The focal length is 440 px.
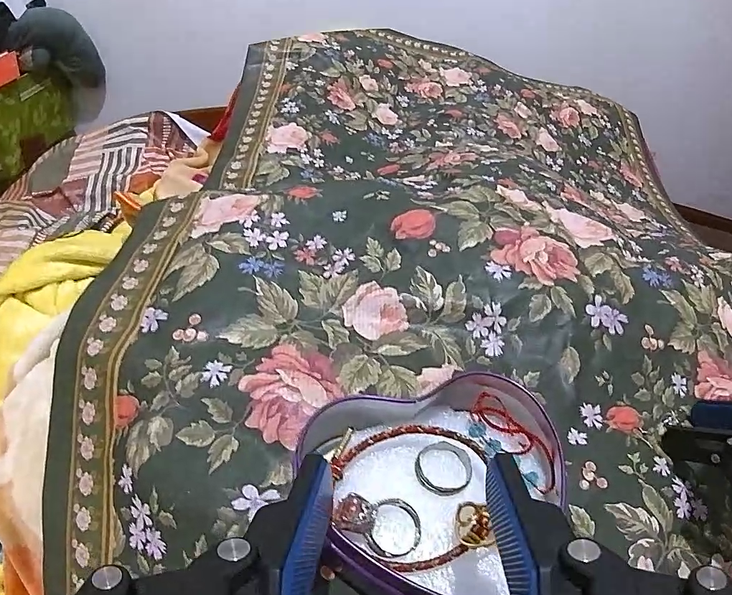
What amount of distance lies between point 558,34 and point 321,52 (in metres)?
1.12

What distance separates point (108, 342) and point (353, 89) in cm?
52.8

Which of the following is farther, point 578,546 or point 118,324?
point 118,324

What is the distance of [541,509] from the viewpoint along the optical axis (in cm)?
8.0

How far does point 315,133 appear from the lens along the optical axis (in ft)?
1.71

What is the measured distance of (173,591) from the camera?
6.3cm

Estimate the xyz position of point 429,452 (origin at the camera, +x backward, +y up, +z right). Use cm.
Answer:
(-15.4, -5.7, 2.3)

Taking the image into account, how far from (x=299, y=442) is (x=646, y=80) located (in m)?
1.86

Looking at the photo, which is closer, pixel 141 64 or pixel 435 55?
pixel 435 55

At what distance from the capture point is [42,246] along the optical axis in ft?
1.06

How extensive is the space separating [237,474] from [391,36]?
79.7cm

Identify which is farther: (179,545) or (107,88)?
(107,88)

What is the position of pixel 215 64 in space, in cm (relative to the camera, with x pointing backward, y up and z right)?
(-132.0, 82.0, -53.3)

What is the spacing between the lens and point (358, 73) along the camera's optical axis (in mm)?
626

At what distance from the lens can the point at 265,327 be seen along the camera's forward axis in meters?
0.23

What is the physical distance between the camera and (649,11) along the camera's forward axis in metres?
1.13

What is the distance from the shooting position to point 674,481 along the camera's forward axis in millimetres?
170
